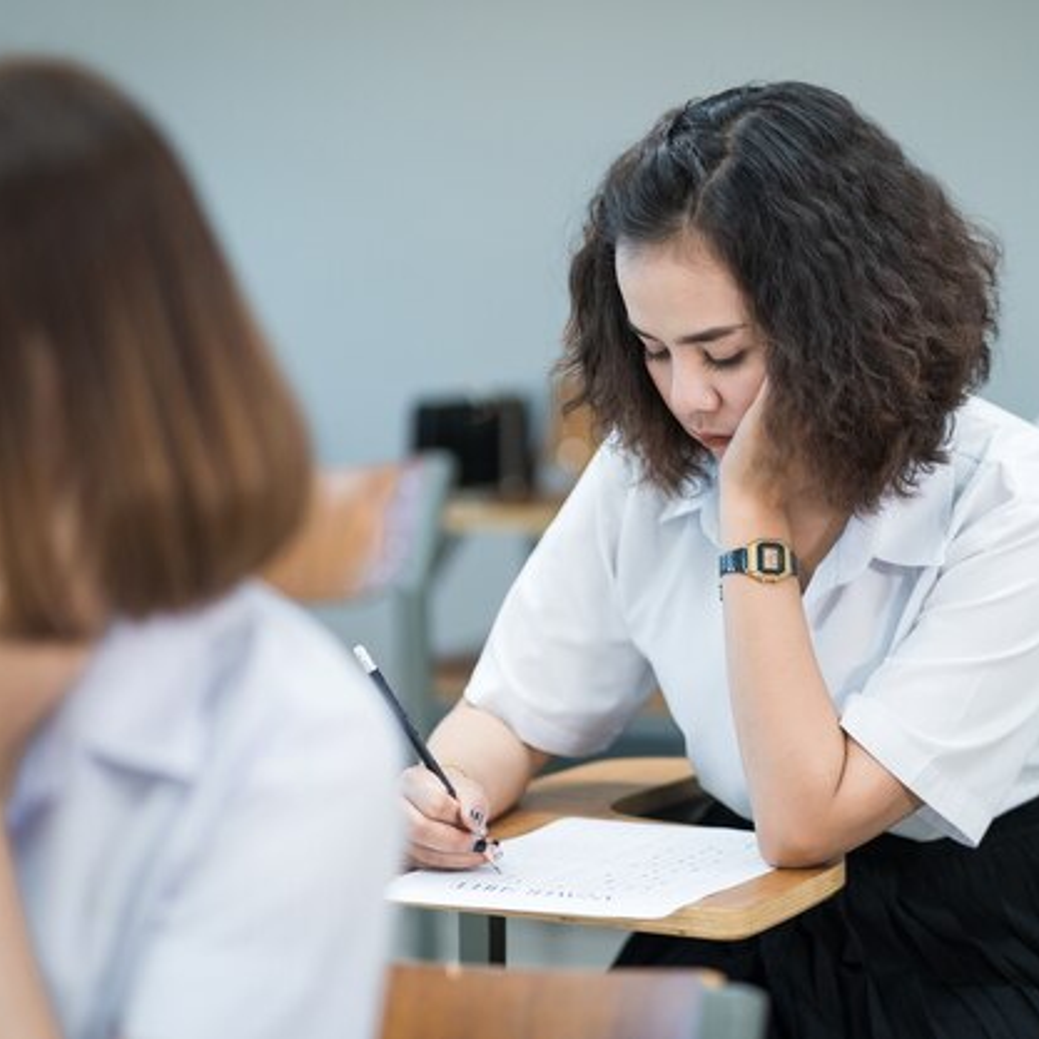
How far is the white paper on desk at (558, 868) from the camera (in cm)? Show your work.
Edges: (391, 899), (770, 868)
Actual size ≈ 25.9 cm
Size in the image = √((770 - 391)² + (899 - 868)²) = 380 px
Focal length ≈ 3750 px
Distance = focal length · actual size / size in the image = 3750 · 25.9 / 380 = 255.6 cm
